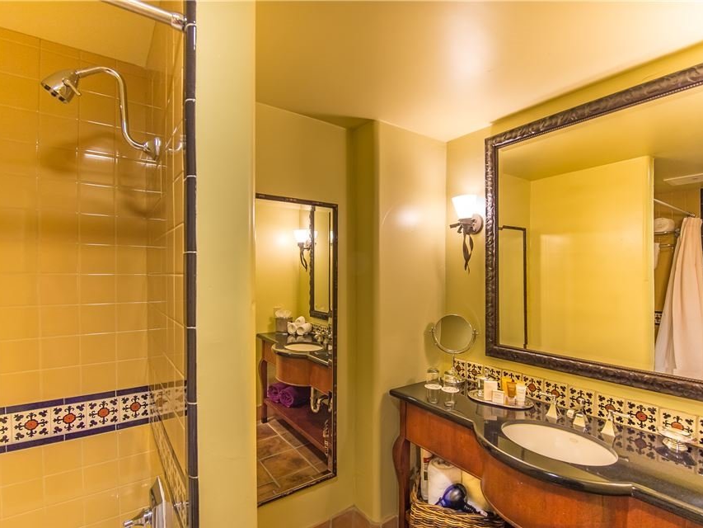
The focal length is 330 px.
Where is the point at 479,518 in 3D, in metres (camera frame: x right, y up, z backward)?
(0.58, -1.16, -1.50)

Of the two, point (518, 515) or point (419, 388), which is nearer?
point (518, 515)

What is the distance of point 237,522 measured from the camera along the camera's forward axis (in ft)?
2.38

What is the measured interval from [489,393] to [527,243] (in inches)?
31.4

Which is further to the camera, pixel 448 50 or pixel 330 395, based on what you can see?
pixel 330 395

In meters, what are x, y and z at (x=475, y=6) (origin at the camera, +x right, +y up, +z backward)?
(0.39, 0.82, -1.04)

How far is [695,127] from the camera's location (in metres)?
1.22

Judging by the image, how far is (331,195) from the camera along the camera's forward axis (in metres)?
1.92

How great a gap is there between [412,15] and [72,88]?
106cm

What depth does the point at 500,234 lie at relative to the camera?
183cm

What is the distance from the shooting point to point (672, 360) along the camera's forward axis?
4.09ft

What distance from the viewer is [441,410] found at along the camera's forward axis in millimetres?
1547

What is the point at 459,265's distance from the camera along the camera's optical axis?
2040 mm

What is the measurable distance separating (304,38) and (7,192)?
1.20m

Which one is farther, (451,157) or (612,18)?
(451,157)

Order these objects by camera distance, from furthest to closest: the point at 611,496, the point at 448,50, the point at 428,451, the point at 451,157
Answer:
1. the point at 451,157
2. the point at 428,451
3. the point at 448,50
4. the point at 611,496

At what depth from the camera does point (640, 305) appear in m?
1.35

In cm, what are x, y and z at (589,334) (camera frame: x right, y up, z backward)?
(108, -32, -149)

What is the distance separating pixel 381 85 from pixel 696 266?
1.43 meters

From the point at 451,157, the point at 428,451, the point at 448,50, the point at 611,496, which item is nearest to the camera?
the point at 611,496

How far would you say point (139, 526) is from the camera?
1.22 meters

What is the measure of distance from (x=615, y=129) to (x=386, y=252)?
116 centimetres

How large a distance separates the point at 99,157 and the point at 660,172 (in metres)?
2.27
